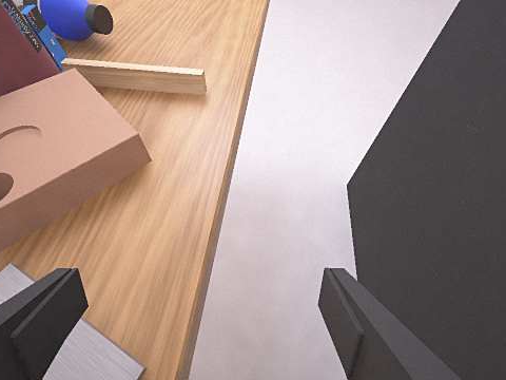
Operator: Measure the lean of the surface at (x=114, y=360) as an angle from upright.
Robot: 90°
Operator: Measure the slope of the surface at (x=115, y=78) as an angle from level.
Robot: 90°
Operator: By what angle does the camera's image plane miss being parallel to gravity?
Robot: 56°
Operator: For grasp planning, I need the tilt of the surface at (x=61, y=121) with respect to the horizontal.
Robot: 0°
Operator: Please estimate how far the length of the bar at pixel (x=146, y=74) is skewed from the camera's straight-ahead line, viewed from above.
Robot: 84°
